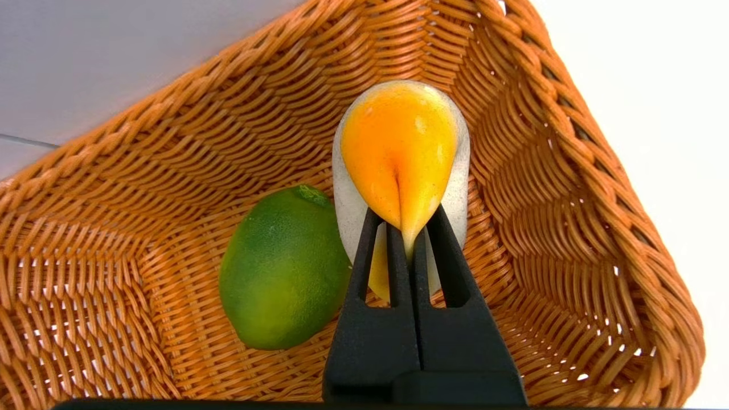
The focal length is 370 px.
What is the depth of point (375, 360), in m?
0.061
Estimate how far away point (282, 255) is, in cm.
16.2
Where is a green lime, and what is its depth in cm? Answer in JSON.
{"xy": [281, 267], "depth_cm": 16.2}
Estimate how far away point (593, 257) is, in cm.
14.0
